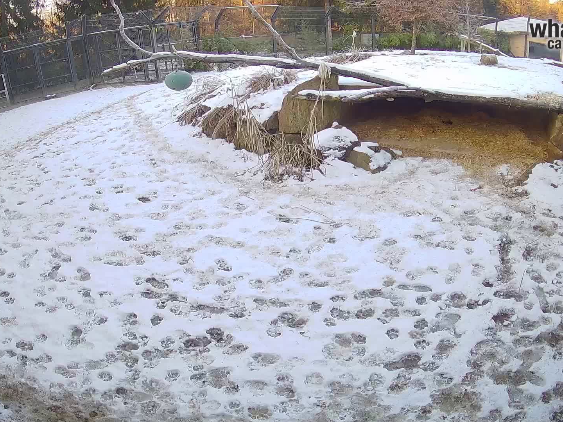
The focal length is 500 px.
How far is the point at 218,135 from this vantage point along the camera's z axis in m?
6.11

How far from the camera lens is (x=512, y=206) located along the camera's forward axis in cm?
455

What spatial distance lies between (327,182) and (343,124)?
39.9 inches

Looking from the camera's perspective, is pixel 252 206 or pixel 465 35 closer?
pixel 252 206

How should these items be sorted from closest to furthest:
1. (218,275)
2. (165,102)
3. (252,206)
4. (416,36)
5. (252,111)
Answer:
(218,275), (252,206), (252,111), (165,102), (416,36)

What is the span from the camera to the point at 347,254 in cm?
411

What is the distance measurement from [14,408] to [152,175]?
296cm

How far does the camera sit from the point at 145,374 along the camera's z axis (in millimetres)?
3241

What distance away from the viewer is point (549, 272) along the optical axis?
384cm

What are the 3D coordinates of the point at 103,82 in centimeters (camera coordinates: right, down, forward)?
(-437, -316, 1208)

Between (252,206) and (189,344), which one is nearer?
(189,344)

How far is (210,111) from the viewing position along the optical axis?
6.22 meters

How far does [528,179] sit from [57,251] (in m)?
4.38

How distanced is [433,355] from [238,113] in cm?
355

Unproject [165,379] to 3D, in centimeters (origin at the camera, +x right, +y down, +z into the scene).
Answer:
(-76, 110, 321)

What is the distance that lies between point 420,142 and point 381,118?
696mm

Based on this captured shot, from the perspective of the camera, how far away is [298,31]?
1377 cm

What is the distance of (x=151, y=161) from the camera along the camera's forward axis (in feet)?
19.3

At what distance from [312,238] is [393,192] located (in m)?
1.05

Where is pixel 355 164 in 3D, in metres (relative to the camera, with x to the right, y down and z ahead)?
(0.78, -0.49, 5.30)

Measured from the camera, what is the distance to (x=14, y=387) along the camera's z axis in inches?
126

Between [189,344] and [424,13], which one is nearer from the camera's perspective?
[189,344]

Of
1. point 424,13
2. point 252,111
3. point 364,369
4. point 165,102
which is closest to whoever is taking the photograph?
point 364,369
